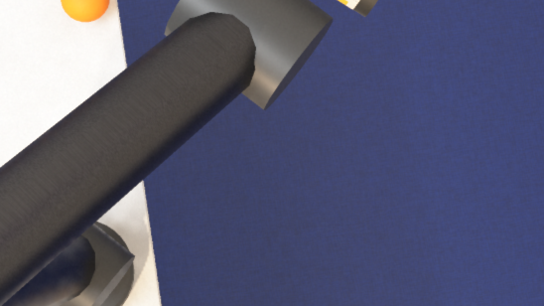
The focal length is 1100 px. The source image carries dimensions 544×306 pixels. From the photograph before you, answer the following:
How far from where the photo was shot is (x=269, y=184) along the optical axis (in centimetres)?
203.3

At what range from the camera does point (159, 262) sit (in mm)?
1990

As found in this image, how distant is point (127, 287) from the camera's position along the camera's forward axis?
1282mm

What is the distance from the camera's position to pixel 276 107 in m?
2.060

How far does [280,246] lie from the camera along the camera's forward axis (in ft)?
6.606

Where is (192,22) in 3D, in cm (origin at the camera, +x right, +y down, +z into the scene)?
(-6.1, -10.0, 84.1)

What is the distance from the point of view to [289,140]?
6.728 feet

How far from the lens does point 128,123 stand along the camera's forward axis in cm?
76.1

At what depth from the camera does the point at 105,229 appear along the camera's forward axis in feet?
4.237

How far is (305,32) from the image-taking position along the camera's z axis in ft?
2.772
